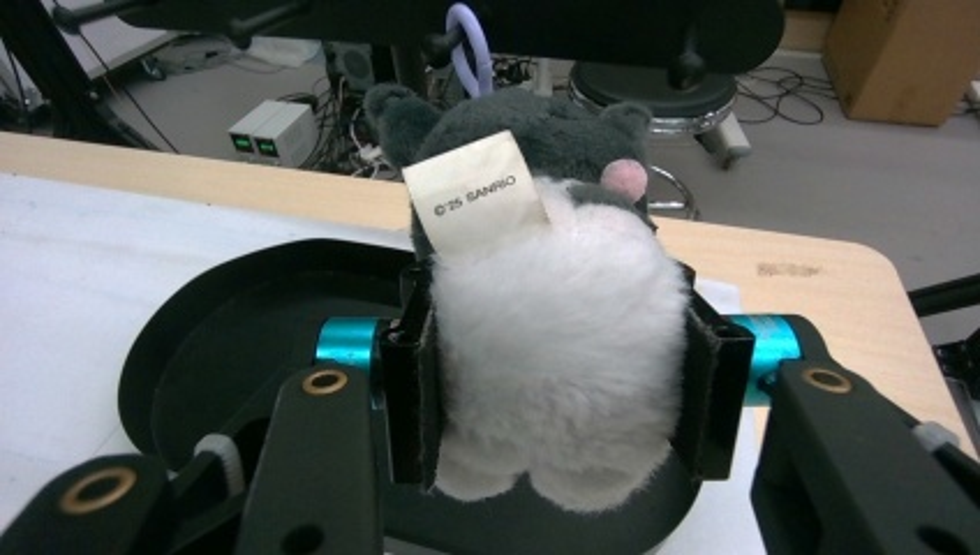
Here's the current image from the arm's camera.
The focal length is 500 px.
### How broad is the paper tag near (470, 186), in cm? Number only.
2.1

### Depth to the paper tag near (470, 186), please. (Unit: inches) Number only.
3.5

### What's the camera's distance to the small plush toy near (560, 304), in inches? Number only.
3.3

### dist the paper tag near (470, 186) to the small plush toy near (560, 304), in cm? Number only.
2.6

